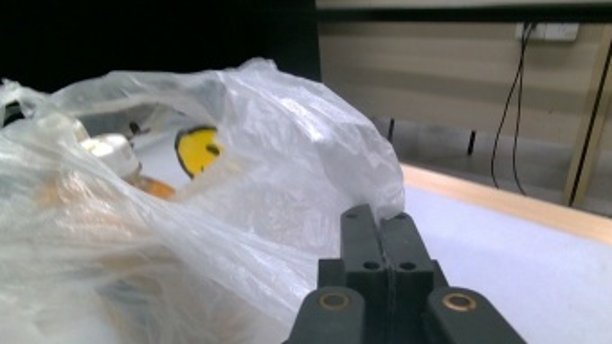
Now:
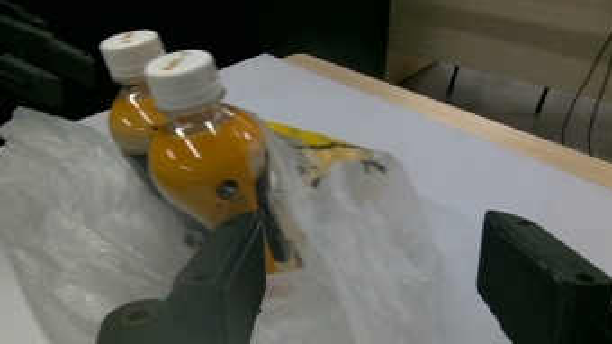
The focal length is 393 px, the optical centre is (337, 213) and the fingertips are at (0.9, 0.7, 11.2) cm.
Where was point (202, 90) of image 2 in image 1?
[123, 165]
